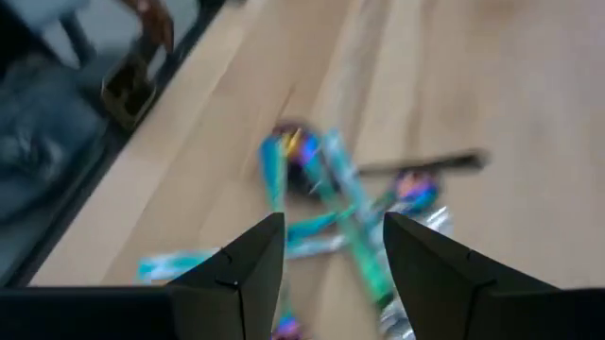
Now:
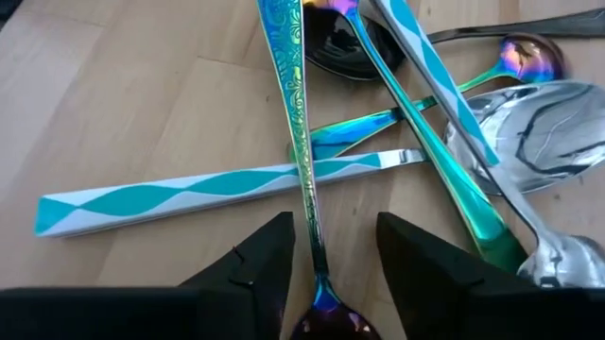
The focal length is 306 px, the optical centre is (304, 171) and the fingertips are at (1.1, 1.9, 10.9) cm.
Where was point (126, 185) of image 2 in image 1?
[185, 251]
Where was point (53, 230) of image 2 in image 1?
[146, 277]
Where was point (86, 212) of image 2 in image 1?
[163, 268]
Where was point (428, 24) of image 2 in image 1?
[360, 159]
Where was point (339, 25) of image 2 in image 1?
[303, 173]
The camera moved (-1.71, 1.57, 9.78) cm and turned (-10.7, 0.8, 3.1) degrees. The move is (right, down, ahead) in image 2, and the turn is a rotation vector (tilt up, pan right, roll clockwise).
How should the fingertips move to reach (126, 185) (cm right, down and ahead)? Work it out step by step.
Same point in image 1: (185, 251)
Lens distortion: small
Without the rotation = (185, 251) rotated by (10.7, -0.8, -3.1) degrees = (187, 199)
Disparity in x = 187 − 126 = 61 px
Pixels from centre = 187 − 304 = -117 px
Depth = (focal length × move right − pixels from centre × move ahead) ÷ disparity = (306 × (-1.71) − (-117) × 9.78) ÷ 61 = (-523.26 − (-1144.26)) ÷ 61 = 621 ÷ 61 = 10.2 cm
Right of the camera = (x − centre x) × depth ÷ focal length = (126 − 304) × 10.2 ÷ 306 = -5.9 cm
Down from the camera = (y − centre y) × depth ÷ focal length = (185 − 171) × 10.2 ÷ 306 = 0.5 cm
From the fingertips = (right, down, depth) − fingertips = (-5.9, 0.5, 10.2) − (1.1, 1.9, 10.9) = (-7.0, -1.4, -0.7) cm
Would the fingertips close on that exact spot? no
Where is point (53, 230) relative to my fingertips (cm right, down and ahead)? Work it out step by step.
Same point in image 1: (146, 277)
Lens distortion: small
Without the rotation = (146, 277) rotated by (10.7, -0.8, -3.1) degrees = (152, 225)
Disparity in x = 152 − 53 = 99 px
Pixels from centre = 152 − 304 = -152 px
Depth = (focal length × move right − pixels from centre × move ahead) ÷ disparity = (306 × (-1.71) − (-152) × 9.78) ÷ 99 = (-523.26 − (-1486.56)) ÷ 99 = 963.3 ÷ 99 = 9.7 cm
Right of the camera = (x − centre x) × depth ÷ focal length = (53 − 304) × 9.7 ÷ 306 = -8.0 cm
Down from the camera = (y − centre y) × depth ÷ focal length = (230 − 171) × 9.7 ÷ 306 = 1.9 cm
From the fingertips = (right, down, depth) − fingertips = (-8.0, 1.9, 9.7) − (1.1, 1.9, 10.9) = (-9.1, 0.0, -1.2) cm
Would the fingertips close on that exact spot? no
